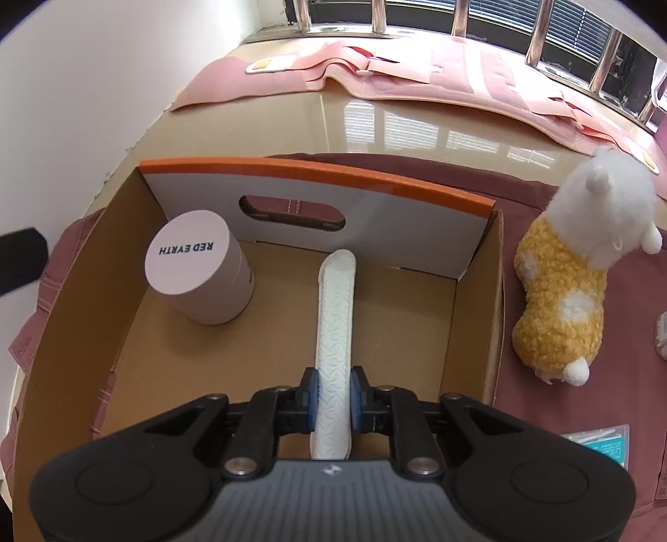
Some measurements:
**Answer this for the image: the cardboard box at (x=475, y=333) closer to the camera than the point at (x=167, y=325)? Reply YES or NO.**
YES.

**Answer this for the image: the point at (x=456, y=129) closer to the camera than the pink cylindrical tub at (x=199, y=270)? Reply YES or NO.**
NO.

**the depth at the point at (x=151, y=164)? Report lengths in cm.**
The point at (x=151, y=164) appears at a camera distance of 16.1 centimetres.

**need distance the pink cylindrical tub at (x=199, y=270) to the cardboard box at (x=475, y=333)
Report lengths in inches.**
Between the pink cylindrical tub at (x=199, y=270) and the cardboard box at (x=475, y=333), the distance is 5.5 inches.

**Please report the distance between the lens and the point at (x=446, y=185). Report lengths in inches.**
In this image, the depth of the point at (x=446, y=185) is roughly 8.3 inches.

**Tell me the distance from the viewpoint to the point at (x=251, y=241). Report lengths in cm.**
Relative to the camera, the point at (x=251, y=241) sits at a depth of 21.2 centimetres.

